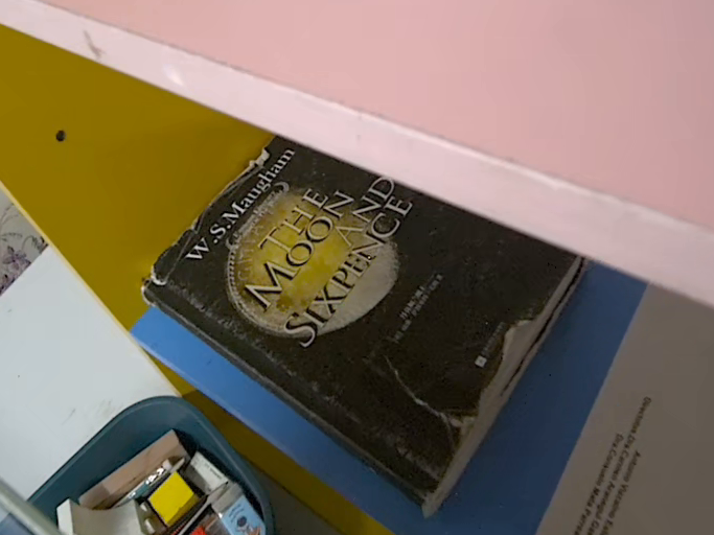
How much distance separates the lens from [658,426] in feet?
0.95

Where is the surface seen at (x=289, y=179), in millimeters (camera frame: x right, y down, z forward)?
(-44, -55, 449)

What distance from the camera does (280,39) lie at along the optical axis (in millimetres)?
117

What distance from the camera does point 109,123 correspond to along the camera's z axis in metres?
0.37

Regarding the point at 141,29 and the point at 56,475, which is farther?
the point at 56,475

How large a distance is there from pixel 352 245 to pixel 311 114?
300 millimetres

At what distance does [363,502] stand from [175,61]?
0.882ft

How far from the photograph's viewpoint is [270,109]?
4.54 inches

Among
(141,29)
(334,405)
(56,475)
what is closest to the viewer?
(141,29)

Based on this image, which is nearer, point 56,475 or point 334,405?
point 334,405

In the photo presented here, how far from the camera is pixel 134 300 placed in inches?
17.04

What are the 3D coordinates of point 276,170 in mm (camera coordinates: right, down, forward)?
(-53, -61, 457)

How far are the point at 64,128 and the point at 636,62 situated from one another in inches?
12.62

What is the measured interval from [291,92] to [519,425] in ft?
0.89

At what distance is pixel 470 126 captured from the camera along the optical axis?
9.5 centimetres

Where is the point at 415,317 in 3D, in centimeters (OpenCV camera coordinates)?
(3.0, 2.2, 37.1)

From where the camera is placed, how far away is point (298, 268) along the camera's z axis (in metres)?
0.41

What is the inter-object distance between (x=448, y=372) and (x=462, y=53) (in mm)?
257

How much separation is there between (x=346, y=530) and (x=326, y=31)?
1.369ft

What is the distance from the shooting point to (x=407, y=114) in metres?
0.10

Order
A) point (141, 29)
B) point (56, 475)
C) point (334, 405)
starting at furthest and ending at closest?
point (56, 475) > point (334, 405) > point (141, 29)

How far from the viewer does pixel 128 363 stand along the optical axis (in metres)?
0.61
